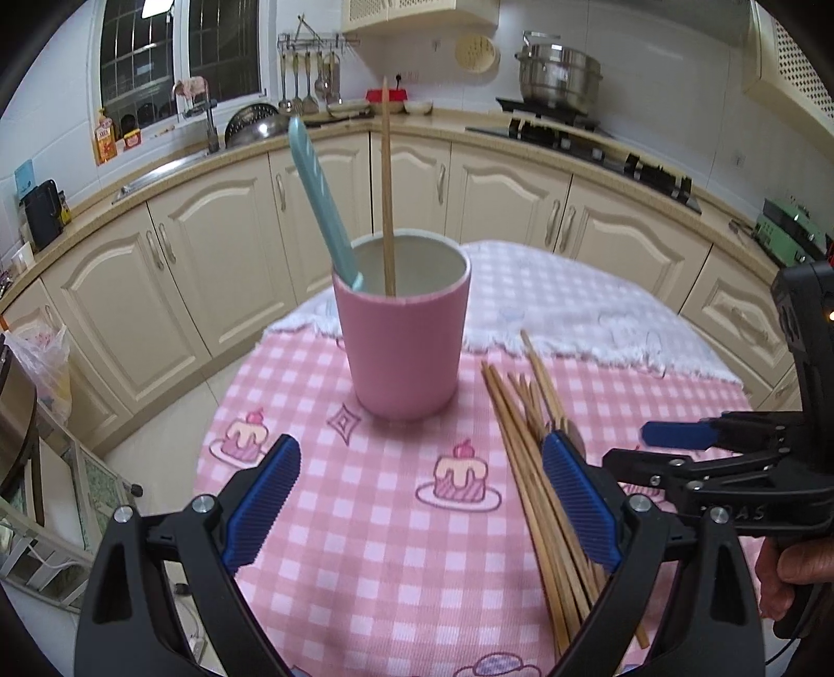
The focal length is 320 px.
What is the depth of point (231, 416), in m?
0.220
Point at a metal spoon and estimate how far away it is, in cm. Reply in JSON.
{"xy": [311, 107], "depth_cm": 124.4}
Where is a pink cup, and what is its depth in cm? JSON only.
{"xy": [404, 341], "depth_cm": 17.0}
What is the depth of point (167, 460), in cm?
82.9
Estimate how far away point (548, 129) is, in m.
0.764
